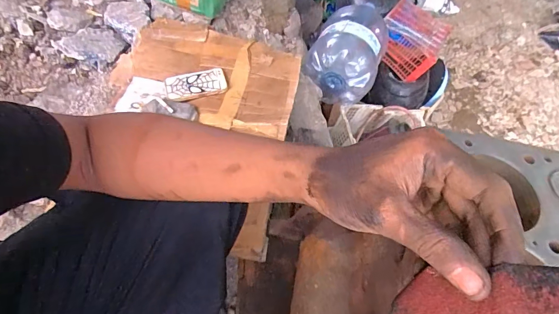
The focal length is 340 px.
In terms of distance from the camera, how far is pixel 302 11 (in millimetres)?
1453

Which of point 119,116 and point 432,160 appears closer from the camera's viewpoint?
point 432,160

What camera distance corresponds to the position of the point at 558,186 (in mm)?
309

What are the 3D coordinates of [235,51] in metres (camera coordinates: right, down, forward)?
(-0.118, -0.288, 0.935)

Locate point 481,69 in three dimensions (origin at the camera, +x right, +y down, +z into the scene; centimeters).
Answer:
(122.0, -52.7, 208.2)

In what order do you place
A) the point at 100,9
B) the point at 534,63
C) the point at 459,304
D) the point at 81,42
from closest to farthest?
the point at 459,304 < the point at 81,42 < the point at 100,9 < the point at 534,63

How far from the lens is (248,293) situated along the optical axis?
0.684 m

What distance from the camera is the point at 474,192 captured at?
18.8 cm

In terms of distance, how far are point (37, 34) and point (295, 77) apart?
0.687m

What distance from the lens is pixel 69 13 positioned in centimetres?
96.6

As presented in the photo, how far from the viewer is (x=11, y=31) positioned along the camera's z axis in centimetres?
88.2

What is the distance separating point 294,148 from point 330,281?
321 mm

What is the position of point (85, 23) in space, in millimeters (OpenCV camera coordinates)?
(-540, -372, 960)

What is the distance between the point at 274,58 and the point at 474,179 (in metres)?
0.833

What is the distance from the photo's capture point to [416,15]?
1.461 m

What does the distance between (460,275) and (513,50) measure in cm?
255.1

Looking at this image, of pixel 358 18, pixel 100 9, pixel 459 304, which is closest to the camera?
pixel 459 304

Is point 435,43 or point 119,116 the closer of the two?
point 119,116

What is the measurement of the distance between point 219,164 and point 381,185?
5.21 inches

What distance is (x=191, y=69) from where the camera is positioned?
35.92 inches

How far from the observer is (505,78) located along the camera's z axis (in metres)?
2.050

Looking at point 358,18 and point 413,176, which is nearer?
point 413,176

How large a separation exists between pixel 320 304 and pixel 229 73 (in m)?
0.642
